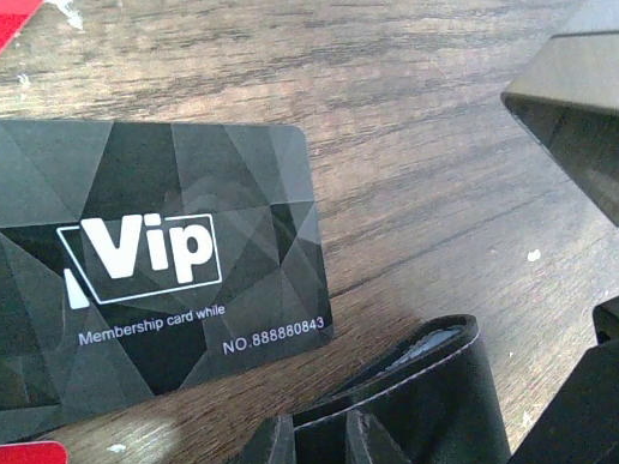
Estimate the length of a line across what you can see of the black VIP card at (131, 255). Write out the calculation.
Actual size ~ 5.4 cm
Edge pixels: (131, 124), (131, 404)
Size in the image = 404 - 124 = 280 px
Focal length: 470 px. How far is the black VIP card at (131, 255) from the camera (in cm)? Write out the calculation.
Depth = focal length * actual size / size in the image = 470 * 5.4 / 280 = 9.1 cm
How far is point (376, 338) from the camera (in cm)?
12.8
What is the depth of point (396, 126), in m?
0.135
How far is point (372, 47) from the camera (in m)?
0.131
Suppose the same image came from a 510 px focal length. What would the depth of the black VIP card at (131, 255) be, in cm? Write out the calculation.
Depth = focal length * actual size / size in the image = 510 * 5.4 / 280 = 9.8 cm
